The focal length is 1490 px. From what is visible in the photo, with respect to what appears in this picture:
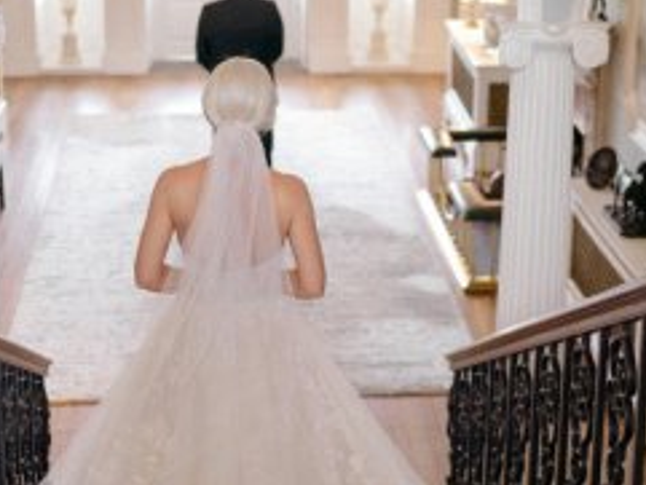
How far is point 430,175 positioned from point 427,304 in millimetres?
2547

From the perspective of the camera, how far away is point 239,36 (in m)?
10.3

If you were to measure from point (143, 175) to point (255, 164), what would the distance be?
7.93 meters

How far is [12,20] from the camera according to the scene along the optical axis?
16.2 metres

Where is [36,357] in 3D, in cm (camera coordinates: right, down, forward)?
(-109, 44, 569)

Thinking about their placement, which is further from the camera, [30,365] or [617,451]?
[30,365]

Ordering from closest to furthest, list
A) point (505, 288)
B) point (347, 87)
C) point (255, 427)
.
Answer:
point (255, 427) < point (505, 288) < point (347, 87)

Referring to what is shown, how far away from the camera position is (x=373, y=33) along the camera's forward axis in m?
17.0

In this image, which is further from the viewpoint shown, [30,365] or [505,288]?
[505,288]

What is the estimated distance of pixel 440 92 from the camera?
16.1 meters

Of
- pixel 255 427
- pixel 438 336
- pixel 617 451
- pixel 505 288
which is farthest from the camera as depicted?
pixel 438 336

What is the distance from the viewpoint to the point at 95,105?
611 inches

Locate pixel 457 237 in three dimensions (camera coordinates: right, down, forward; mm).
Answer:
(1005, -44, 11236)

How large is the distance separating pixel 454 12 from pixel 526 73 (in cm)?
969

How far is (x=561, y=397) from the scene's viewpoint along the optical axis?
404 centimetres

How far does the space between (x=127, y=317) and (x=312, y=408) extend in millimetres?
5040

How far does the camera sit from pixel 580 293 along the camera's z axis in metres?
10.3

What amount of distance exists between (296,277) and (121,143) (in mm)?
8714

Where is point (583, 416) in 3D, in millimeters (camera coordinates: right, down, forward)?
(684, 456, 3991)

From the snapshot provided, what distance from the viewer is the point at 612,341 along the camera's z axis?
11.7 ft

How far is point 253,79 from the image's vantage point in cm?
533

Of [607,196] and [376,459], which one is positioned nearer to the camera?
[376,459]

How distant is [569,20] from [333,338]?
11.9 ft
